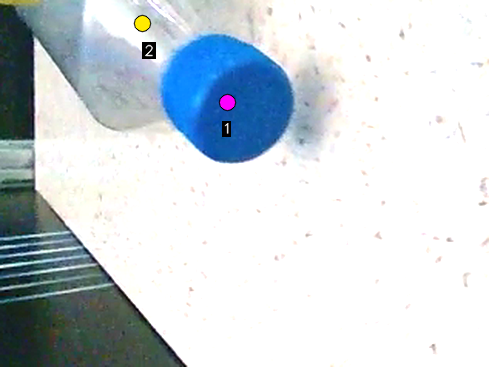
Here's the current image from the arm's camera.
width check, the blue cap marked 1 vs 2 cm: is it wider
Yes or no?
Yes.

